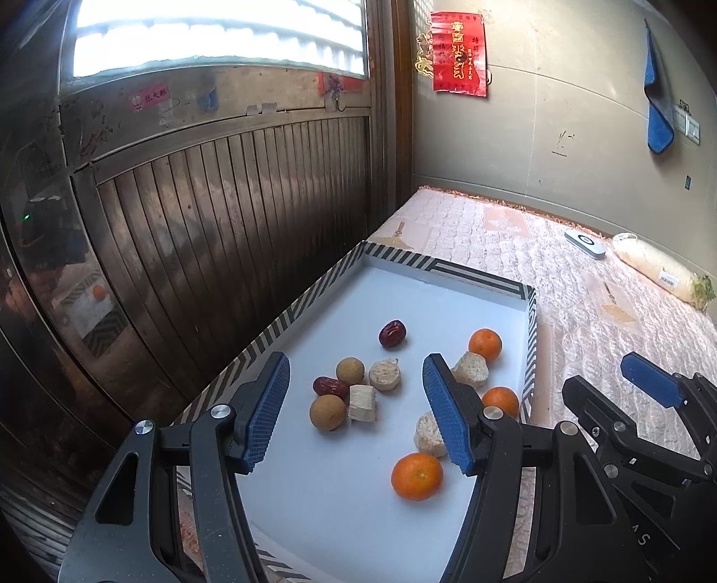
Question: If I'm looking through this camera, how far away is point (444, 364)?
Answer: 10.4 cm

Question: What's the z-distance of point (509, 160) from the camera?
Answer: 65.5 cm

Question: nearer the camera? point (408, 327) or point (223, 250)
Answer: point (408, 327)

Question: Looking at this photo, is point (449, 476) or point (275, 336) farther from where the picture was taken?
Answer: point (275, 336)

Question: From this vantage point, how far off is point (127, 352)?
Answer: 20.5 cm

